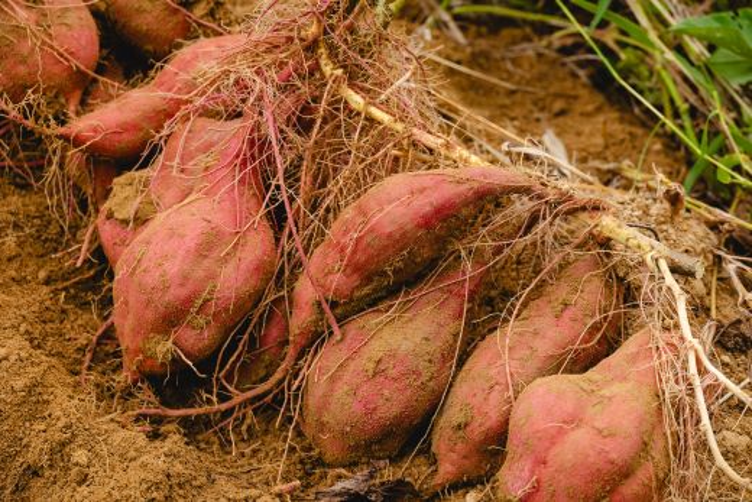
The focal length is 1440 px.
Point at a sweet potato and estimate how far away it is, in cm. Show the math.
Position in the image: (392, 237)
Endpoints: (291, 316), (499, 168)
Apparent span = sqrt((499 - 291)^2 + (316 - 168)^2) = 255 px
Real span: about 15.0 cm
Distance = focal length * real span / apparent span = 1440 * 15.0 / 255 = 84.7 cm
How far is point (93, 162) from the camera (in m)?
0.949
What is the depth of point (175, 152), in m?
0.911
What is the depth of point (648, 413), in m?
0.772
